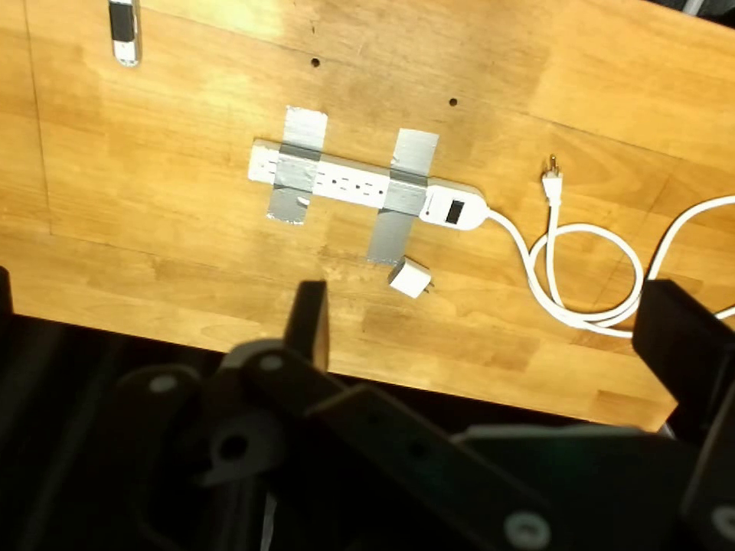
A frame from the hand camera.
Q1. The spot at pixel (x=648, y=526) or the spot at pixel (x=8, y=350): which one is farther away from the camera?
A1. spot at pixel (x=8, y=350)

Q2. Guess how far the spot at pixel (x=451, y=120) is from the lens. Answer in inches. Leave out the unit.
A2. 26.0

Q3. closer one? the adapter @ (x=355, y=181) / the spot at pixel (x=347, y=399)
A3. spot at pixel (x=347, y=399)

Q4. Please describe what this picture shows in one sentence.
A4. A dark robotic gripper is positioned over a wooden surface on which a white power strip is held by two pieces of grey tape, with a small white charger and a coiled white cord nearby.

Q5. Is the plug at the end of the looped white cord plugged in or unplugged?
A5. Unplugged

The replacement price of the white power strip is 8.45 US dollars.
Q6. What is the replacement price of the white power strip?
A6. 8.45 US dollars

Q7. Compute the norm of the vector from the adapter @ (x=355, y=181) to the spot at pixel (x=451, y=120). Answer in inches. Leave out the unit.
A7. 5.3

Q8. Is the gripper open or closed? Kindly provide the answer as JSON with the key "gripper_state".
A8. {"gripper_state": "open"}

